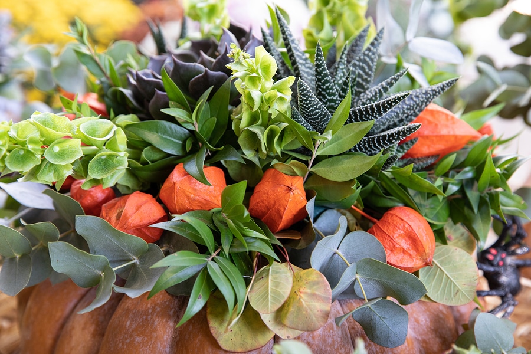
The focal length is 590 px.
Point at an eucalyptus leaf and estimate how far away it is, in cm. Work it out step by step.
Pixel: (387, 282)
Edges: (356, 272), (425, 293)
Size in the image = sqrt((425 - 356)**2 + (293 - 272)**2) = 72 px
Actual size ~ 5.0 cm
Distance from the camera = focal length * actual size / size in the image = 590 * 5.0 / 72 = 41.0 cm
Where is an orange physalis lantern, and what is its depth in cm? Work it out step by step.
Pixel: (439, 133)
Edges: (403, 140), (471, 127)
Size in the image = sqrt((471 - 403)**2 + (140 - 127)**2) = 69 px
Actual size ~ 5.6 cm
Distance from the camera = focal length * actual size / size in the image = 590 * 5.6 / 69 = 47.9 cm
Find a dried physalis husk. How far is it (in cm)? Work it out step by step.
Pixel: (405, 238)
Edges: (386, 212), (425, 265)
Size in the image = sqrt((425 - 386)**2 + (265 - 212)**2) = 66 px
Actual size ~ 4.8 cm
Distance from the camera = focal length * actual size / size in the image = 590 * 4.8 / 66 = 42.9 cm
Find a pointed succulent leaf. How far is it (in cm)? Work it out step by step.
Pixel: (411, 107)
Edges: (370, 134), (456, 78)
Size in the image = sqrt((456 - 370)**2 + (134 - 78)**2) = 103 px
Actual size ~ 7.8 cm
Distance from the camera = focal length * actual size / size in the image = 590 * 7.8 / 103 = 44.7 cm
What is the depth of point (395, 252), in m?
0.430
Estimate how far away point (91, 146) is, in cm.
39.4
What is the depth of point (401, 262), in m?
0.428
